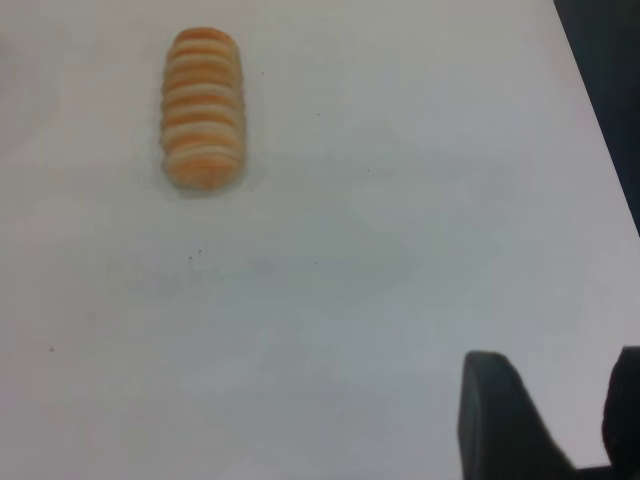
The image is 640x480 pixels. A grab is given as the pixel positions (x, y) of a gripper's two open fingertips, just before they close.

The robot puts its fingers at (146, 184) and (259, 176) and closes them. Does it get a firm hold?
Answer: No

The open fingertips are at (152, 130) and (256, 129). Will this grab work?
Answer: Yes

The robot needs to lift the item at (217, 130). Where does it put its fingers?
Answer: [[151, 115], [256, 112]]

